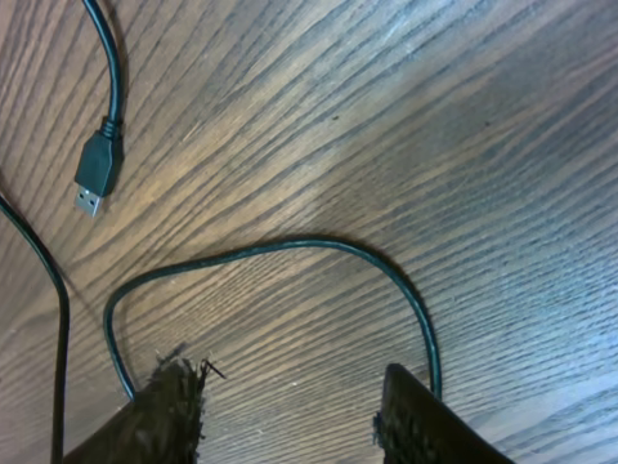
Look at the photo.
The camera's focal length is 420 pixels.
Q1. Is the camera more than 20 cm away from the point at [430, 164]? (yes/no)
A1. No.

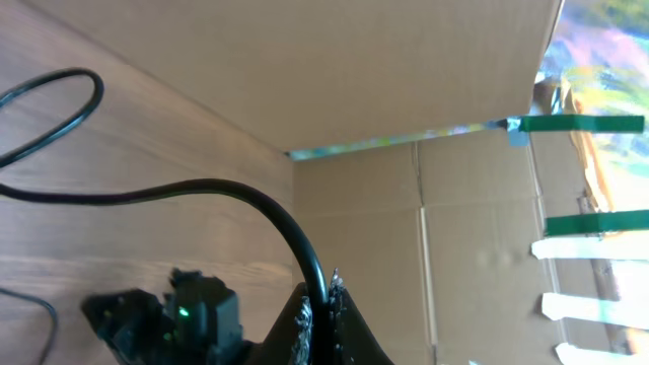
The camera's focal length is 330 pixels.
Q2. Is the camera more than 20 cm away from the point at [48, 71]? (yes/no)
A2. Yes.

